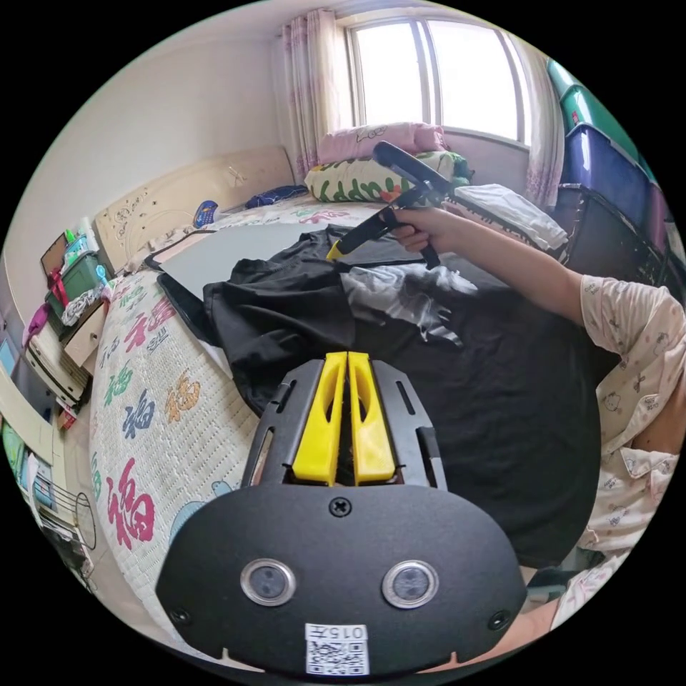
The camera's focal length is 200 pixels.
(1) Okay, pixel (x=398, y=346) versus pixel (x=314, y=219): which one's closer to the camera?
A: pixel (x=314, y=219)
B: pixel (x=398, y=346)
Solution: B
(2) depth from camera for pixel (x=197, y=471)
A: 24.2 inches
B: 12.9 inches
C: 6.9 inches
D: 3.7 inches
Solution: C
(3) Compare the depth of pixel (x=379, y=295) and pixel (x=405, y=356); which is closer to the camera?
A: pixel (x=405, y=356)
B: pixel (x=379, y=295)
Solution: A
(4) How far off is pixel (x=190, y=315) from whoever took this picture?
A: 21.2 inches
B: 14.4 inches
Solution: B
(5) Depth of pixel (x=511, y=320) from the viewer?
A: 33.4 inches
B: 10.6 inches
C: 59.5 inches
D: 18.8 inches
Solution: B
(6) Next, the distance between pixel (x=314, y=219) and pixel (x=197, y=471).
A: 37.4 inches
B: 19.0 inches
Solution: A
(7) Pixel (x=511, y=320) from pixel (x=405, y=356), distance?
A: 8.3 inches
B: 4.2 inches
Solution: A
